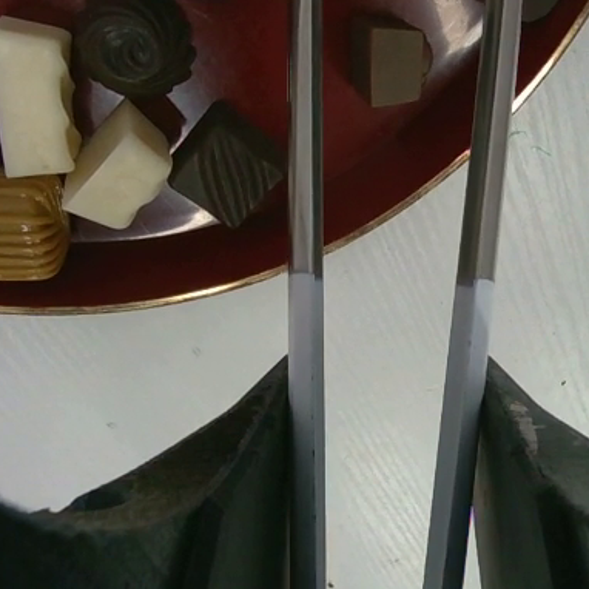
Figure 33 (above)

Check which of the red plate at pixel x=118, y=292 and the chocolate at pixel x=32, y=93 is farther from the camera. The red plate
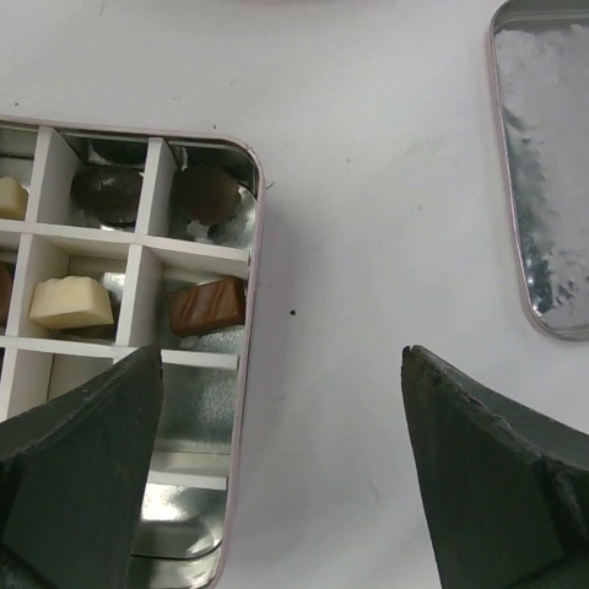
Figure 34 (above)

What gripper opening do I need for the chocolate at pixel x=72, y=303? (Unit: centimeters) ~2.1 centimetres
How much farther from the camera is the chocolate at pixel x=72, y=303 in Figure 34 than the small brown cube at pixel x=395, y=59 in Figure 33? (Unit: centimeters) 4.5 centimetres
